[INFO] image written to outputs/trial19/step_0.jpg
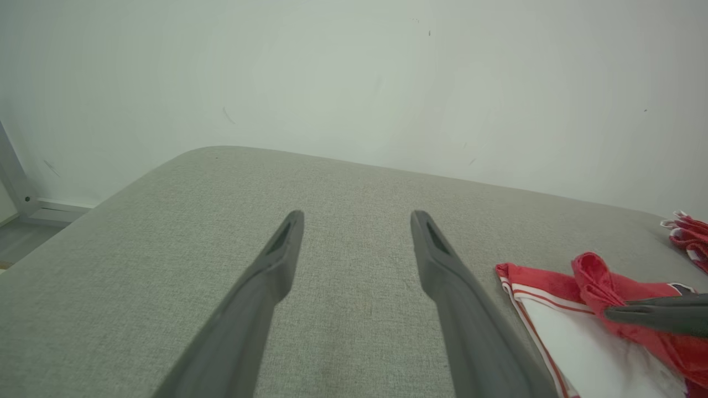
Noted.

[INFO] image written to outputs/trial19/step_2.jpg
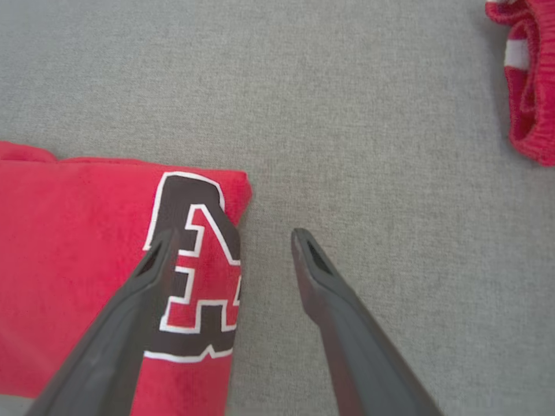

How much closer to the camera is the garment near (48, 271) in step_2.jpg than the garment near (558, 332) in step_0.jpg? 84 mm
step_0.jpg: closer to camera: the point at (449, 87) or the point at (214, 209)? The point at (214, 209)
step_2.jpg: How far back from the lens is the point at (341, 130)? 182 mm
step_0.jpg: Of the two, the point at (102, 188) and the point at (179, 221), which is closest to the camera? The point at (179, 221)
